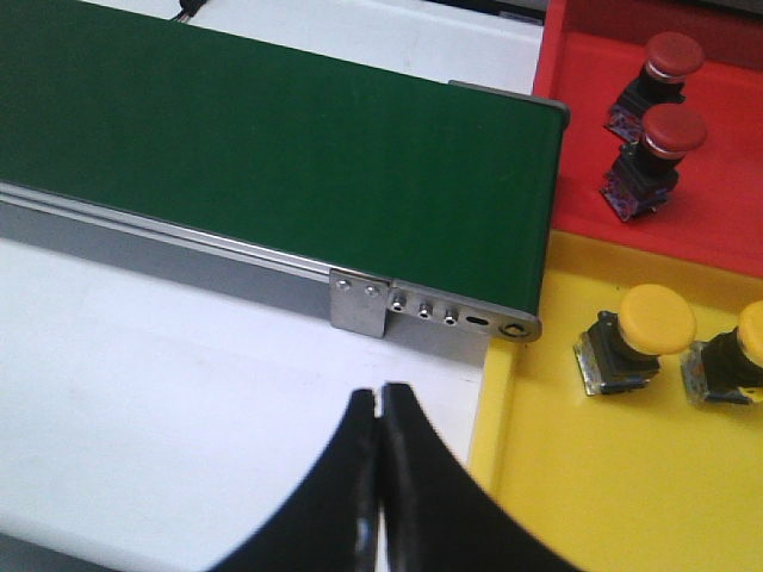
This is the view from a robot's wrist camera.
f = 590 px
**With a dark bar growing down from the image's top, would the yellow button near (658,324) stay uncovered longer than the red button near (676,56)?
(A) yes
(B) no**
A

**Viewing this photo on a small screen that starts at the top and scrolls down, which of the yellow button near (658,324) or the red button near (676,56) comes into view first?
(A) the yellow button
(B) the red button**
B

**If I flick the red tray near (708,223) sideways toward whichever left-or-right border of the image is farthest, does it go right or left?
(A) right
(B) left**
B

**To drag the yellow tray near (641,479) toward the centre of the photo, which way should it be pulled, right or left?
(A) right
(B) left**
B

